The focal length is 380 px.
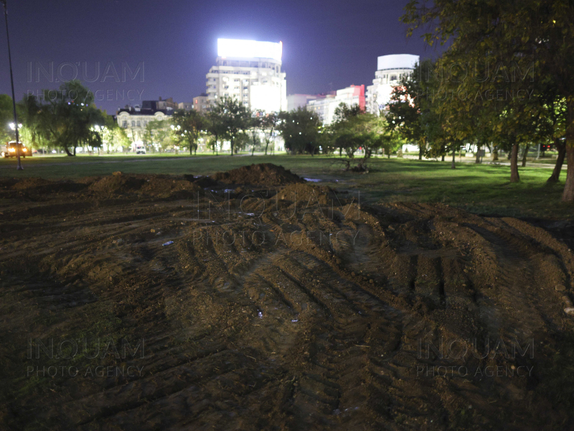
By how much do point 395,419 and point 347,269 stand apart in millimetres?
3235

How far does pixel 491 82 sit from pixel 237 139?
6682 cm

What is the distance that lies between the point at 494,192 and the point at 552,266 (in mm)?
10923

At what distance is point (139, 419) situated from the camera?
9.43 feet

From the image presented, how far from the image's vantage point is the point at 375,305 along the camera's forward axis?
15.8ft

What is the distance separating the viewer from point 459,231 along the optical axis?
7840 mm

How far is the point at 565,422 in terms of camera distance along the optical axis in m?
2.87

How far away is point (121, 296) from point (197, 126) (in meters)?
70.4

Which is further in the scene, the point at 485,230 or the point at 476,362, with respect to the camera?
the point at 485,230

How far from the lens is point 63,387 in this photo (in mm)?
3249

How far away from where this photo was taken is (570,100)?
31.4 feet

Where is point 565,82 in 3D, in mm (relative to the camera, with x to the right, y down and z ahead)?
(7702, -3660, 10803)

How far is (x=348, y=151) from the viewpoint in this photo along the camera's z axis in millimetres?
43514

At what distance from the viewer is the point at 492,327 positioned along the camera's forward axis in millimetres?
4286

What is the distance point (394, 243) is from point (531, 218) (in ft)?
16.9

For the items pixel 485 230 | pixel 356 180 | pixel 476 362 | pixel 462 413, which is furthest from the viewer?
pixel 356 180

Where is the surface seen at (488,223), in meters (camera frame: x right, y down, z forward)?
(4.50, 0.17, 8.70)

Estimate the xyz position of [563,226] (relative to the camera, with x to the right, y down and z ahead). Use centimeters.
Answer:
(623, 25, 881)

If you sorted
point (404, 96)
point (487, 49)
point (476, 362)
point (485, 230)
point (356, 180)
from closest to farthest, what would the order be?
point (476, 362) < point (485, 230) < point (487, 49) < point (356, 180) < point (404, 96)

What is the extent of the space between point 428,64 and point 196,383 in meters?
27.6

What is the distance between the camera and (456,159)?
52761 millimetres

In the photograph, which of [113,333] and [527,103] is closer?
[113,333]

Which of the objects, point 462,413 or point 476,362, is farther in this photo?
point 476,362
